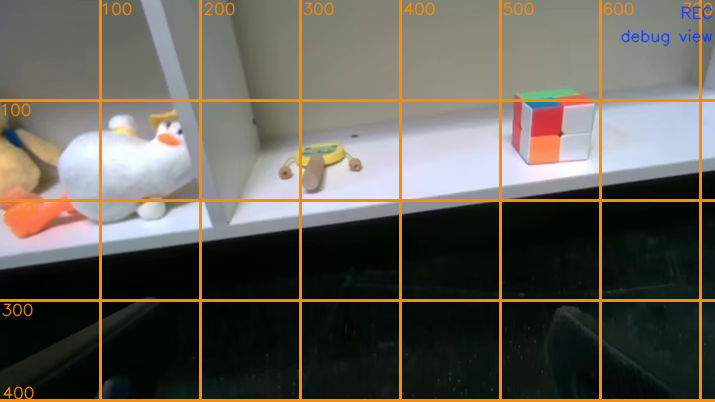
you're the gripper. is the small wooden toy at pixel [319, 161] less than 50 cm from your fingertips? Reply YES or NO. YES
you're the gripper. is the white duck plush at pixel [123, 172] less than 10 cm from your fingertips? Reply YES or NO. NO
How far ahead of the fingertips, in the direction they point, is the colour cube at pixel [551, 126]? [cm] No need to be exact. 24 cm
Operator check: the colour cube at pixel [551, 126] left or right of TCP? right
